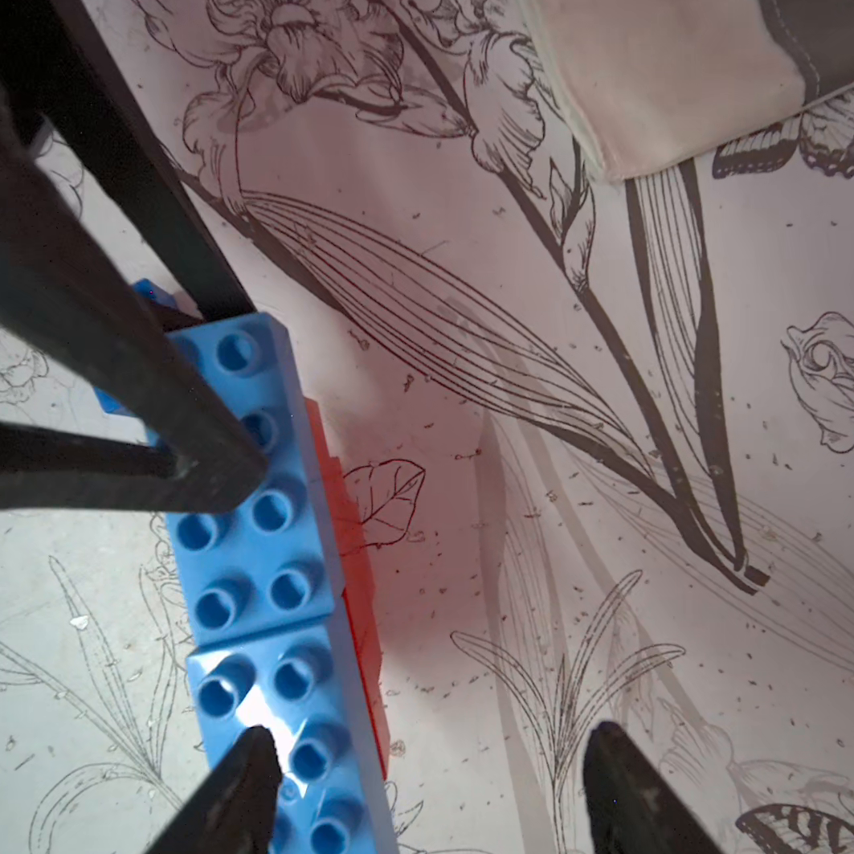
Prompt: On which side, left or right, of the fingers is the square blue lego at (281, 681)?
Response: left

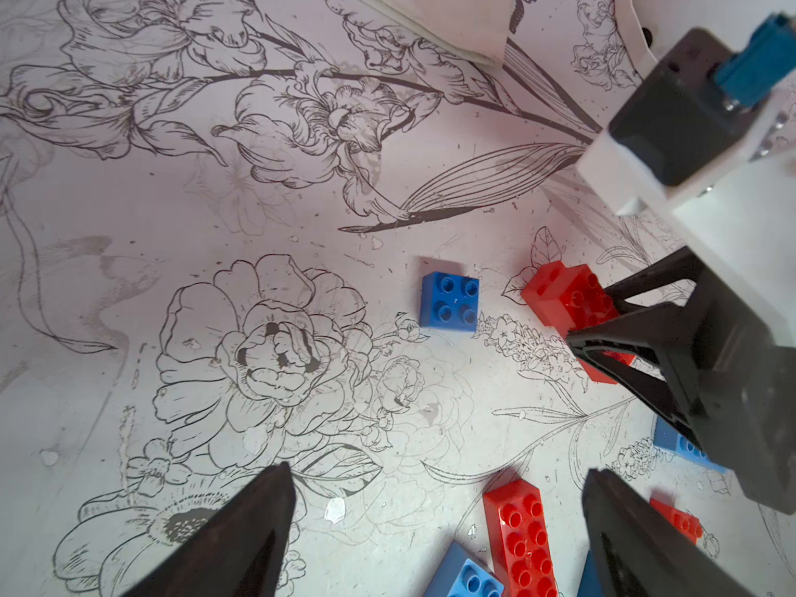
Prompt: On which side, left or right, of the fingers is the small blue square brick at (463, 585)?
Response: right

